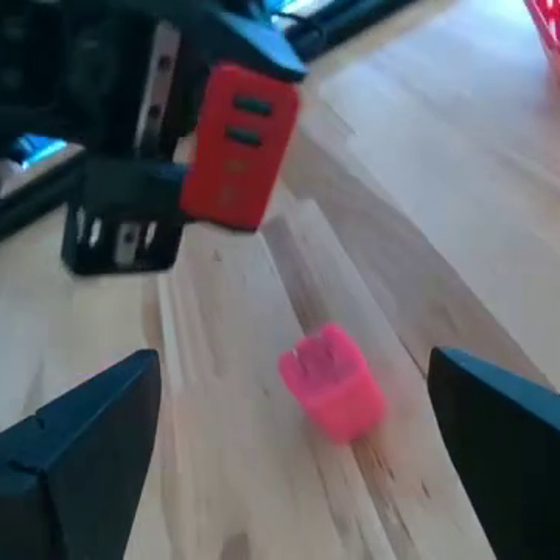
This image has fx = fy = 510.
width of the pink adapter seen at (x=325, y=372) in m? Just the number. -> 0.032
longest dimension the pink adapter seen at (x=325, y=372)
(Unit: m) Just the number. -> 0.050
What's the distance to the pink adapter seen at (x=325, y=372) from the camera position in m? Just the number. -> 0.214
